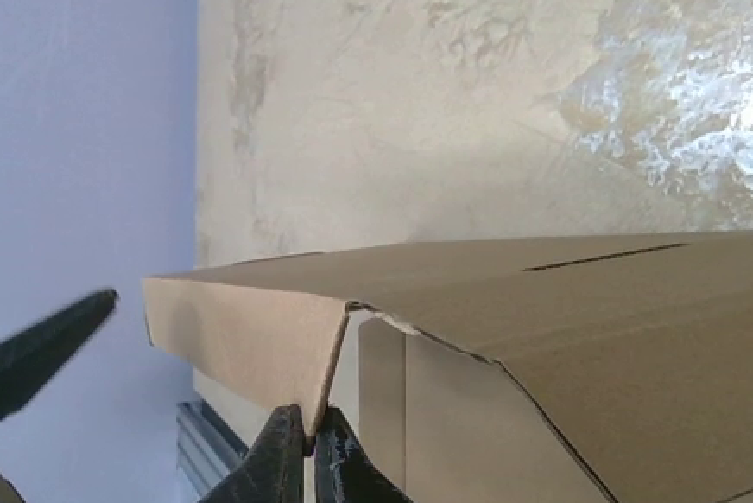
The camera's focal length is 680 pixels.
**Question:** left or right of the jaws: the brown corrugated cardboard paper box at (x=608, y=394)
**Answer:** right

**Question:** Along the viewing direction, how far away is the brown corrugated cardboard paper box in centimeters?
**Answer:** 9.8 cm

